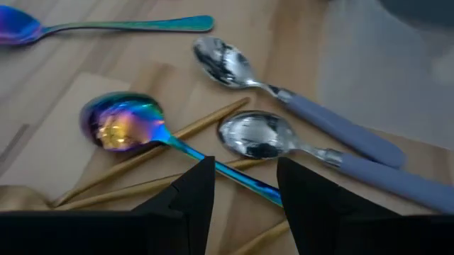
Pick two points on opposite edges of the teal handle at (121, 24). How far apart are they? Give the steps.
Physical span ~ 13.4 cm
Opposite edges: (54, 25), (213, 23)
Span in pixels = sqrt((213 - 54)**2 + (25 - 23)**2) = 159 px
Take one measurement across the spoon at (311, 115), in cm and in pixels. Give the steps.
Physical span ~ 16.5 cm
Opposite edges: (194, 44), (393, 166)
Span in pixels = sqrt((393 - 194)**2 + (166 - 44)**2) = 233 px
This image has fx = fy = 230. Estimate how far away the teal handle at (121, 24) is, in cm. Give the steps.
Depth = focal length * physical span / span in pixels = 230 * 13.4 / 159 = 19.4 cm
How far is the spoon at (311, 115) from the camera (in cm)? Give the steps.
Depth = focal length * physical span / span in pixels = 230 * 16.5 / 233 = 16.3 cm
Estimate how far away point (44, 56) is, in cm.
18.0
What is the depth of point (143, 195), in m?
0.138
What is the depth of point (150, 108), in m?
0.147
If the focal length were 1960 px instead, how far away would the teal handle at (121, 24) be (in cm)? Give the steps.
Depth = focal length * physical span / span in pixels = 1960 * 13.4 / 159 = 165.2 cm
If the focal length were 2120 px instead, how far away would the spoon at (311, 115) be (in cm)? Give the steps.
Depth = focal length * physical span / span in pixels = 2120 * 16.5 / 233 = 150.1 cm
